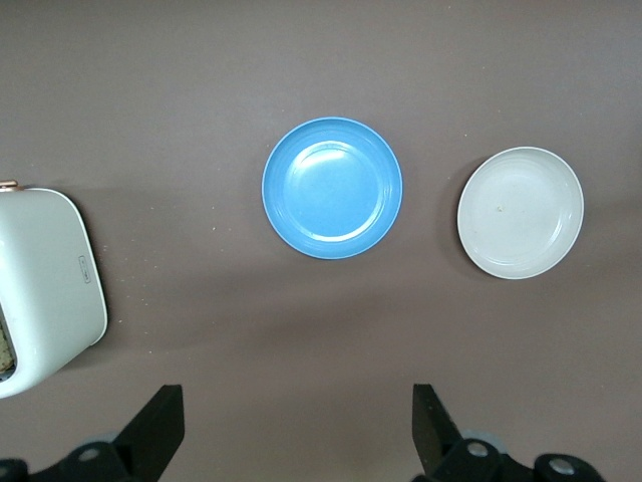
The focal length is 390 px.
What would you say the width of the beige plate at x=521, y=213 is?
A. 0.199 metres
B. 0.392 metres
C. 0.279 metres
A.
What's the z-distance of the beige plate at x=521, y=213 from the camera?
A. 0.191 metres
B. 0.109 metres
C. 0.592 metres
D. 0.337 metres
C.
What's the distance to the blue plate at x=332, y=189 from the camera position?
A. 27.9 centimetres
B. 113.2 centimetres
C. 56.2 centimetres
C.
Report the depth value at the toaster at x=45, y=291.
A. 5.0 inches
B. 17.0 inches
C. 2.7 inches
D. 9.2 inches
B.
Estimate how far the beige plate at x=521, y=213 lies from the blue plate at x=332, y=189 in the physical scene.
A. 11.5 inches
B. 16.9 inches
A.
